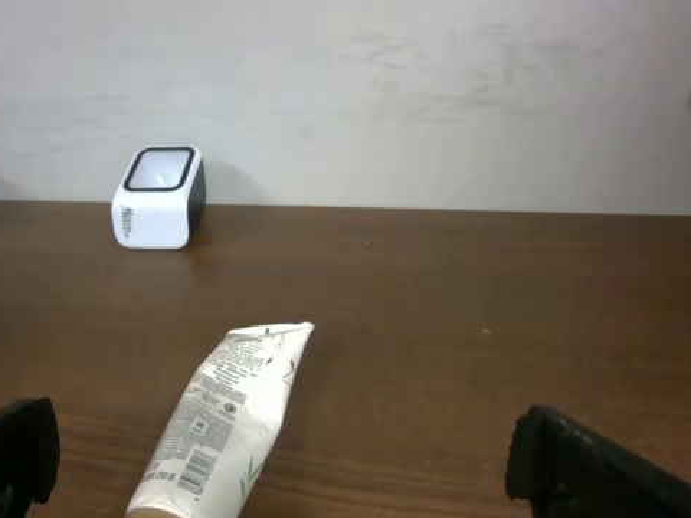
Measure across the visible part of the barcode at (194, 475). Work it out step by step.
Real size ≈ 2.0 cm
Edge pixels: (188, 489), (205, 454)
Apparent size = √((205 − 188)² + (489 − 454)²) = 39 px
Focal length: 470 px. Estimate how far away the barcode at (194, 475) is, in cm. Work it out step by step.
Depth = focal length × real size / apparent size = 470 × 2.0 / 39 = 24.1 cm
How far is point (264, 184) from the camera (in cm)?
63.4
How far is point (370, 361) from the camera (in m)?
0.363
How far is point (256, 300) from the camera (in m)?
0.446
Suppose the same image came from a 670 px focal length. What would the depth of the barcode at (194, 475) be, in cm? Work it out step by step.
Depth = focal length × real size / apparent size = 670 × 2.0 / 39 = 34.4 cm
